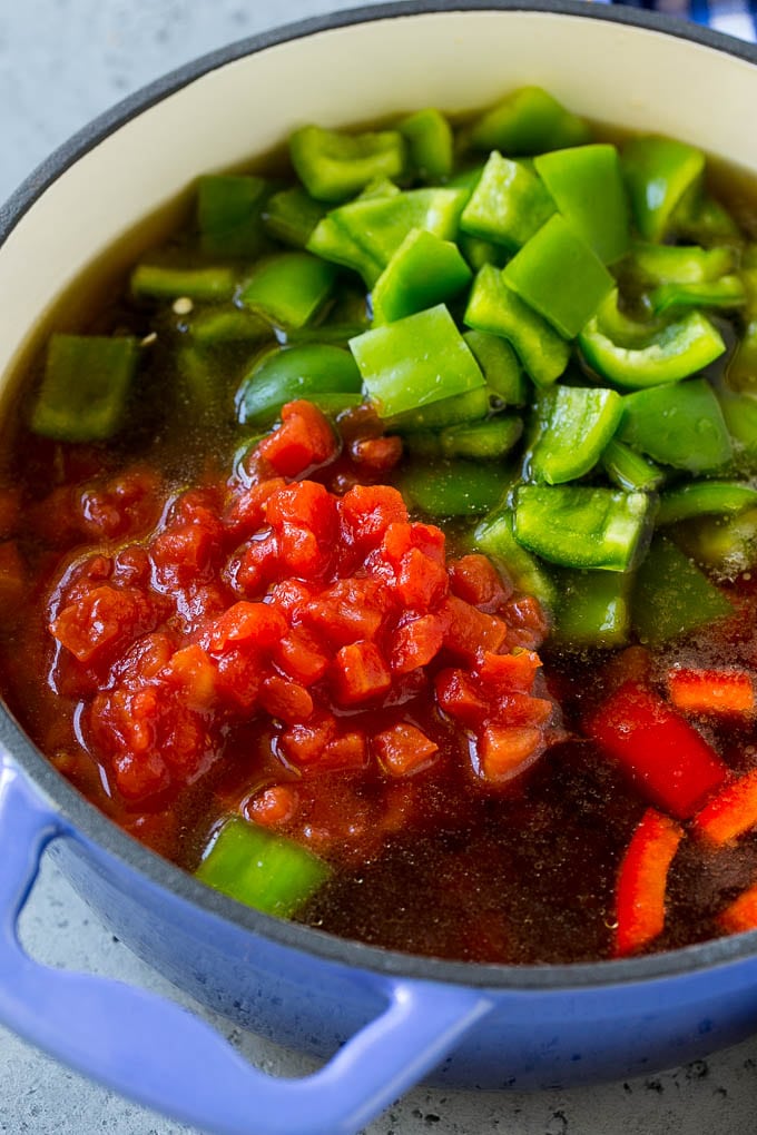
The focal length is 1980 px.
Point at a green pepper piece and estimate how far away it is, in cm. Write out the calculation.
Location: (649, 347)
Edge pixels: (580, 346), (724, 348)
Span in the image = sqrt((724 - 580)**2 + (348 - 346)**2) = 144 px
True span ~ 3.5 cm
Distance = focal length * true span / span in the image = 1980 * 3.5 / 144 = 48.1 cm
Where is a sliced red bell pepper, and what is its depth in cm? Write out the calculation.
Location: (645, 882)
Edge pixels: (627, 956), (660, 812)
Span in the image = sqrt((660 - 627)**2 + (956 - 812)**2) = 148 px
True span ~ 3.1 cm
Distance = focal length * true span / span in the image = 1980 * 3.1 / 148 = 41.5 cm
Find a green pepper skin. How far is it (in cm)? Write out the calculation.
Location: (582, 524)
Edge pixels: (515, 516), (646, 532)
Span in the image = sqrt((646 - 515)**2 + (532 - 516)**2) = 132 px
True span ~ 3.1 cm
Distance = focal length * true span / span in the image = 1980 * 3.1 / 132 = 46.5 cm
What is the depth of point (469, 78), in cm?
52.7
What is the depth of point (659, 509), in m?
0.473
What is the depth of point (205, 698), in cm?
42.4
